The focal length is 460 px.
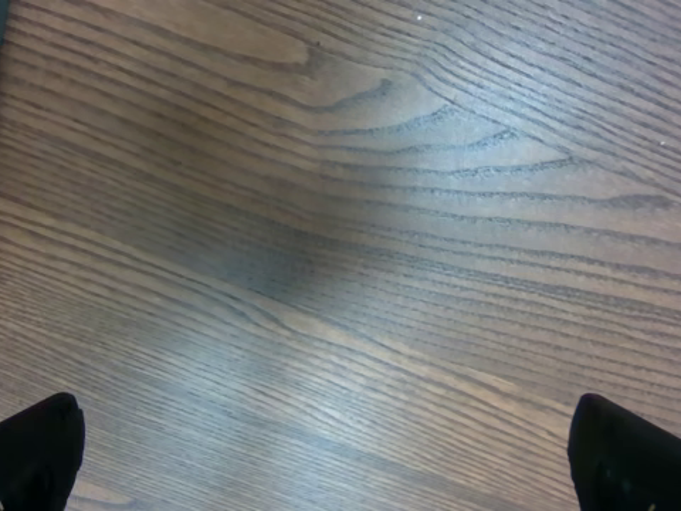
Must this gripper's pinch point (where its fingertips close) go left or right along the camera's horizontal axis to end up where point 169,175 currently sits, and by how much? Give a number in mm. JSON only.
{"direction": "left", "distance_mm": 79}

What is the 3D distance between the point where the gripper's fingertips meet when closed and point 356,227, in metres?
0.144

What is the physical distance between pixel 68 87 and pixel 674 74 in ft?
0.911

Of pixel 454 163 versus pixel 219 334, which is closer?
pixel 454 163

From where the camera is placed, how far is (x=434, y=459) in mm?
272

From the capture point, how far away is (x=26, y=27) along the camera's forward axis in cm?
20.3

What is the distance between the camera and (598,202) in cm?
22.8

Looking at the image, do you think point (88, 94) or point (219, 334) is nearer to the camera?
point (88, 94)

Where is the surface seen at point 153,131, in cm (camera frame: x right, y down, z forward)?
(-9.0, -6.0, 21.6)

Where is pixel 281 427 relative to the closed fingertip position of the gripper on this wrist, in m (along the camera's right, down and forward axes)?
(-0.029, 0.066, 0.171)

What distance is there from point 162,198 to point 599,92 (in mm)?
212

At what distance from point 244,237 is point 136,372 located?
0.104 metres

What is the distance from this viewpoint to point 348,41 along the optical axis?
8.11 inches

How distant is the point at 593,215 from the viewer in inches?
9.03

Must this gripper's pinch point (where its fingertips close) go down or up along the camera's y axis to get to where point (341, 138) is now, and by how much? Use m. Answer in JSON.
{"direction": "up", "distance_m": 0.089}

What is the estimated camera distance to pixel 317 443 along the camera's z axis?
0.269 m

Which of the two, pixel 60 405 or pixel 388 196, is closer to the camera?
pixel 60 405

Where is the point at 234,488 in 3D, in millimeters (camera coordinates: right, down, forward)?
(-65, 144, 280)

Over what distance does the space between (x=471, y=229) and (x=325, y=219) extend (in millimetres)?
73

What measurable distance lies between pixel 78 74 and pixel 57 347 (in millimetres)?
147

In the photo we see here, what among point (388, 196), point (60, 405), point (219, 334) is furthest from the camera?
point (219, 334)

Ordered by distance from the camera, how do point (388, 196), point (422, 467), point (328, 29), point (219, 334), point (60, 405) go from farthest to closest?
point (422, 467) > point (219, 334) > point (388, 196) > point (328, 29) > point (60, 405)

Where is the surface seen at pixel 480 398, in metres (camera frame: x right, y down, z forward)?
(0.078, 0.079, 0.260)

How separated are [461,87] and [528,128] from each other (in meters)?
0.037

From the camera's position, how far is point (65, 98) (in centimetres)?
21.2

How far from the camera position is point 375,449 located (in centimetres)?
27.0

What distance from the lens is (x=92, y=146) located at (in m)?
0.219
